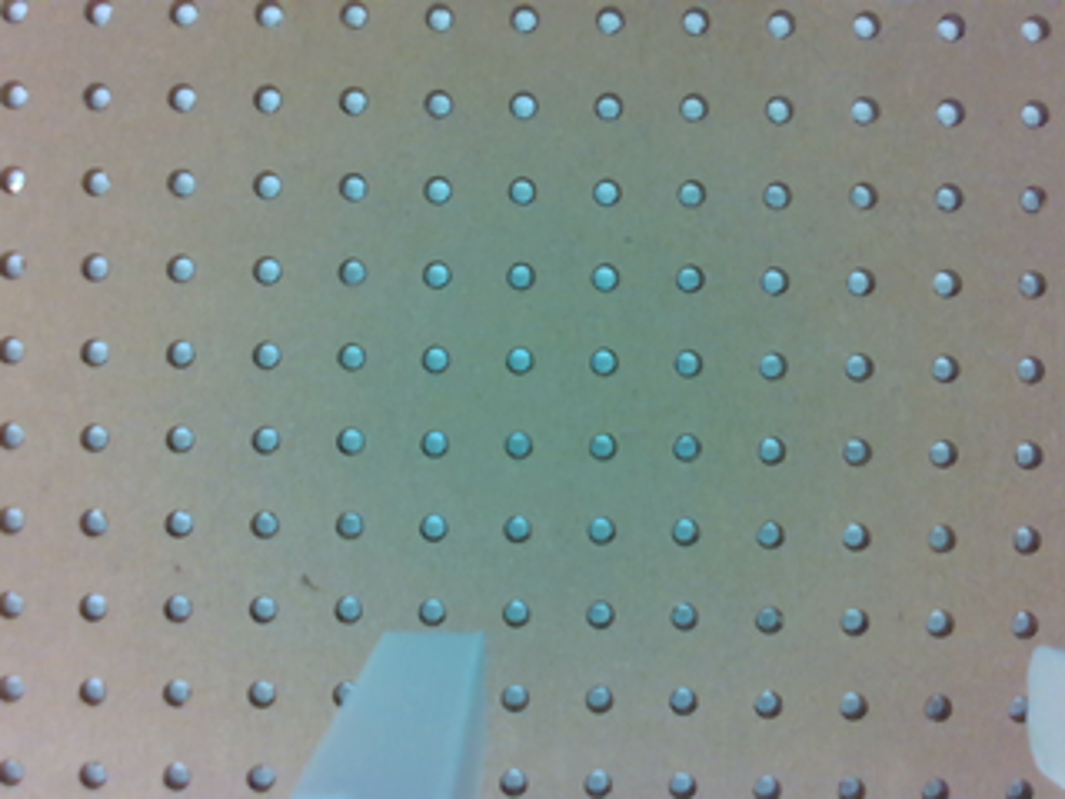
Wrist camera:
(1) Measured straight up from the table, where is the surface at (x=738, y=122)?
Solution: around 0.0 inches
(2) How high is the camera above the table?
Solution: around 12.0 inches
